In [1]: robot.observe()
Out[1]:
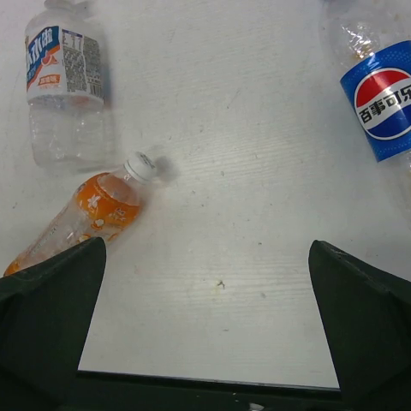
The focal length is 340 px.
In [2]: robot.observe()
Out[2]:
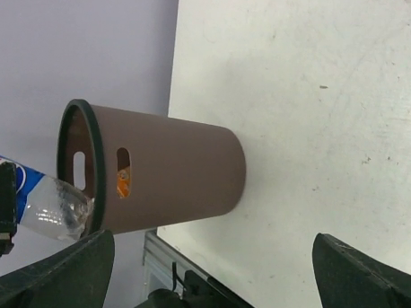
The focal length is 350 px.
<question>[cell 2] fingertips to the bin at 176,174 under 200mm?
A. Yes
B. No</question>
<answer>B</answer>
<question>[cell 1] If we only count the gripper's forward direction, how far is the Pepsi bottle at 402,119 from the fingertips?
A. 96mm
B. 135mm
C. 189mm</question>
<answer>B</answer>
